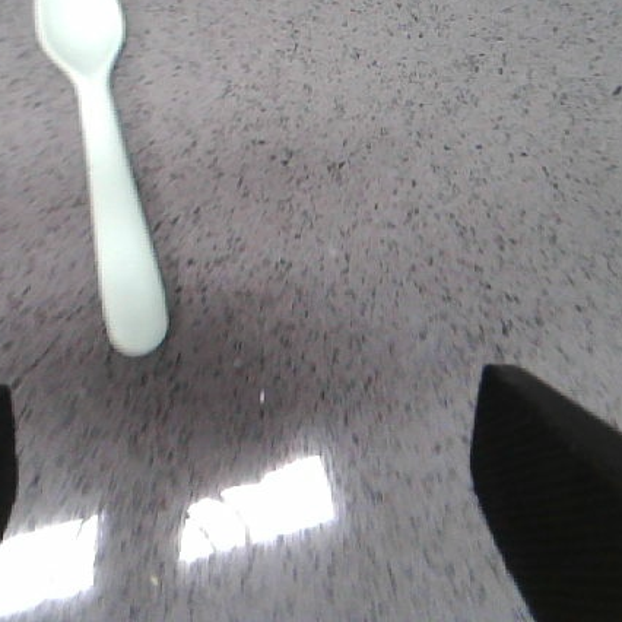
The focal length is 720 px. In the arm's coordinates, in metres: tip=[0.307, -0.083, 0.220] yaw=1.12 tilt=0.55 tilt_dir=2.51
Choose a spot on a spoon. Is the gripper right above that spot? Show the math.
Spoon: pixel (79, 19)
Going straight down, the gripper lands at: (186, 385)
Error right in the picture ≈ -0.045 m
Error up in the picture ≈ 0.141 m
Picture right, in the arm's axes = (cos(yaw), sin(yaw)) = (cos(1.12), sin(1.12)) = (0.436, 0.900)
Picture up, in the arm's axes = (-sin(yaw), cos(yaw)) = (-0.900, 0.436)
Move = error right × picture right + error up × picture up = -0.045 × (0.436, 0.900) + 0.141 × (-0.900, 0.436) = (-0.147, 0.021) m
New position = tip + move = (0.307, -0.083) + (-0.147, 0.021) = (0.160, -0.062) m
Length of the move = √((-0.147)² + 0.021²) = 0.148 m
Lined up (within 0.02 m)? 0.148 ≥ 0.02, so no
